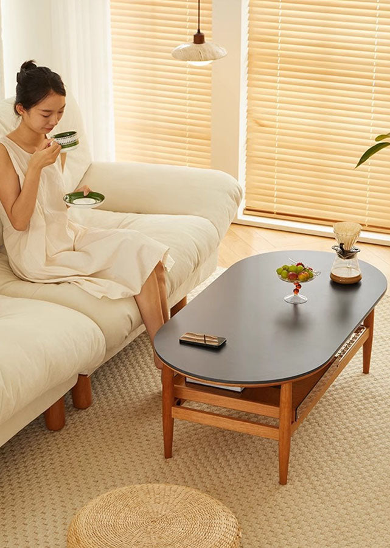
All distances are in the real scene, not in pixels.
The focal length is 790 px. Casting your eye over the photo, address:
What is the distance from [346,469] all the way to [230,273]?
891mm

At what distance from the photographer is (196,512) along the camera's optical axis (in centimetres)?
199

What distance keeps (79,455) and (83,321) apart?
0.44 metres

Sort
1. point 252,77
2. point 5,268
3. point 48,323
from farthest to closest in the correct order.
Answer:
point 252,77 > point 5,268 > point 48,323

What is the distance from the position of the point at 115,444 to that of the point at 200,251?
0.99m

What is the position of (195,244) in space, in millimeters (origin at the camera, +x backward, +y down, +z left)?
(-3328, -124, 0)

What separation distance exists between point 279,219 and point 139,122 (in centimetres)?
107

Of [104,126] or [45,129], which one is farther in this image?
[104,126]

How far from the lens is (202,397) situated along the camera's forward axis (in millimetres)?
2473

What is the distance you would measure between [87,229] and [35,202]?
1.07ft

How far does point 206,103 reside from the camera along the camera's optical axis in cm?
473

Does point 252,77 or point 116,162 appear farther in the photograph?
point 252,77

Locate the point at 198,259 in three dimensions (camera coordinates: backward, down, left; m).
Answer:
(-3.34, -0.06, -0.02)

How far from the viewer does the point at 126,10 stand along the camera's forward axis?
4.75 m

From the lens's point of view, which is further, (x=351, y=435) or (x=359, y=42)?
(x=359, y=42)

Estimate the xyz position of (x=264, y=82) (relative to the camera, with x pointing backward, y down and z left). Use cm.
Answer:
(-456, -110, -40)

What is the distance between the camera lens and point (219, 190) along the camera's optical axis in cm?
366

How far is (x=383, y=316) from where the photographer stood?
11.9ft

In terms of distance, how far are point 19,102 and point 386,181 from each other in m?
2.34

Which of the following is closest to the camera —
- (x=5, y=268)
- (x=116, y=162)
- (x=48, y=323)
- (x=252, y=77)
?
(x=48, y=323)

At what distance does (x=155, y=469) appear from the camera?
2.54 metres

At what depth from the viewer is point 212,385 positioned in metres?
2.49

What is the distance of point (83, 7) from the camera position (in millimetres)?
4531
